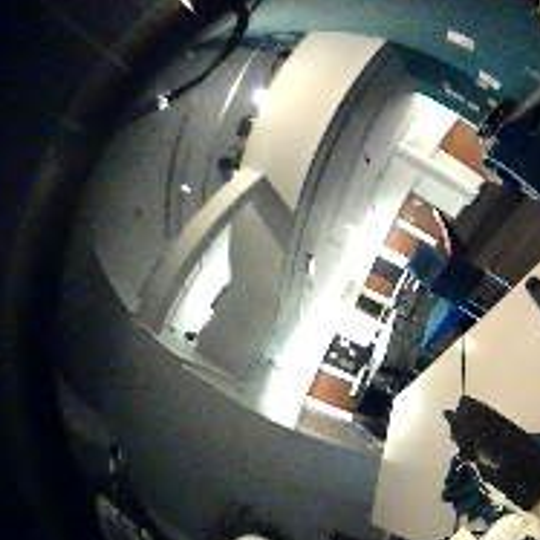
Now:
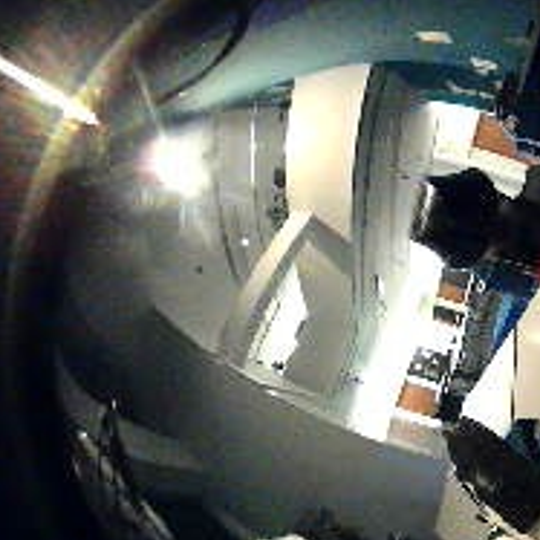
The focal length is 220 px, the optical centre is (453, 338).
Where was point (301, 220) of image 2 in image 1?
[250, 179]
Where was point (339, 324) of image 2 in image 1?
[262, 299]
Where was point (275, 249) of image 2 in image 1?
[215, 205]
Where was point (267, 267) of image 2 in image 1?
[202, 222]
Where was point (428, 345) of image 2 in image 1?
[347, 334]
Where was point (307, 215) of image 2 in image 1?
[258, 174]
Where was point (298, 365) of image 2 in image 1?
[212, 338]
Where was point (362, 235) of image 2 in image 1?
[307, 208]
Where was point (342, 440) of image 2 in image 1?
[257, 427]
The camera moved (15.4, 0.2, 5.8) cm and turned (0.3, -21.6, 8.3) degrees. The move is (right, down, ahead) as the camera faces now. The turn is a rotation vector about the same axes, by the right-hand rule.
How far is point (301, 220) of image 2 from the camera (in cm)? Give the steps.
Same point in image 1: (250, 179)
Lens distortion: too large to triangulate
Depth by eye ≈ 289.4 cm
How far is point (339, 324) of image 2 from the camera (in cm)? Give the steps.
Same point in image 1: (262, 299)
Lens distortion: too large to triangulate
Depth by eye ≈ 430.4 cm
